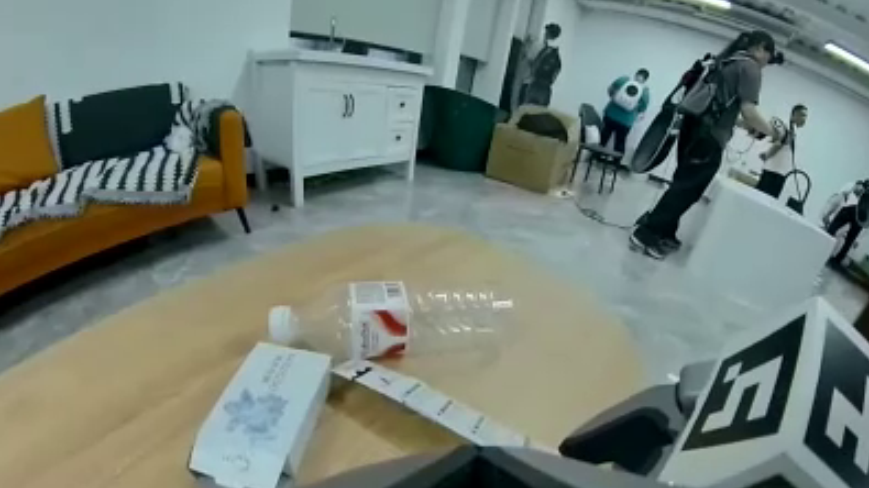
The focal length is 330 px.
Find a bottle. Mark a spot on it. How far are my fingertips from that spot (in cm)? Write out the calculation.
Where the fingertips would meet: at (501, 436), depth ≈ 11.0 cm
Bottle: at (355, 319), depth ≈ 26.5 cm
Forward = object depth − fingertip depth = 26.5 − 11.0 = 15.5 cm
Right of the fingertips ≈ -10.9 cm
Down from the fingertips ≈ -2.3 cm
Total distance = √(forward² + right² + down²) = √(15.5² + (-10.9)² + (-2.3)²) = 19.1 cm
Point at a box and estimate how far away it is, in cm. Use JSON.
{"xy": [254, 438], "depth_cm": 17.8}
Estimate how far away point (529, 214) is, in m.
2.117
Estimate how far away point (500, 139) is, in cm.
257.7
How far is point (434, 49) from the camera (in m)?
2.695
